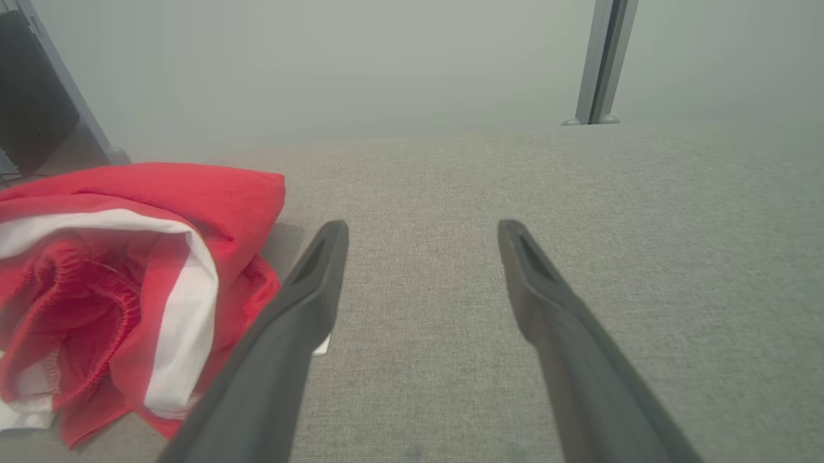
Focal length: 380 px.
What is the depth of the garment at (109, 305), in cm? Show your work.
Physical size ~ 13.9 cm
Opposite edges: (96, 168), (121, 417)
Apparent size = sqrt((121 - 96)**2 + (417 - 168)**2) = 250 px
Depth = focal length * physical size / apparent size = 380 * 13.9 / 250 = 21.1 cm
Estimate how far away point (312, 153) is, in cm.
43.9
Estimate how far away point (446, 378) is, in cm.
20.4
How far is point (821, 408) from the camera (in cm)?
17.7
